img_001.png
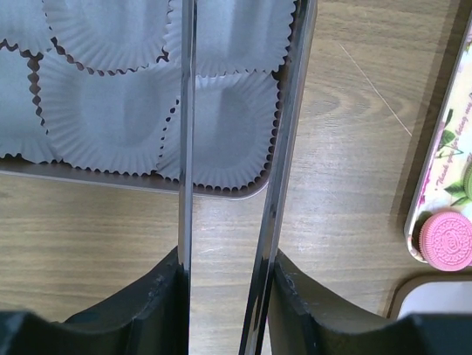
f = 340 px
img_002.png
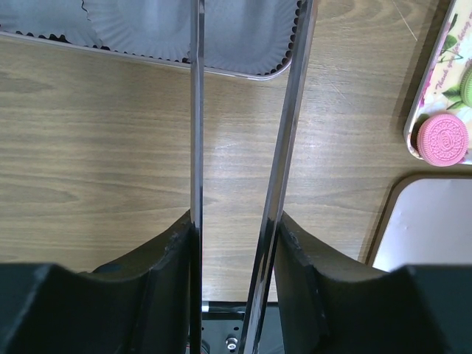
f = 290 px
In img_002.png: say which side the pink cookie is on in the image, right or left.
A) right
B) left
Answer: A
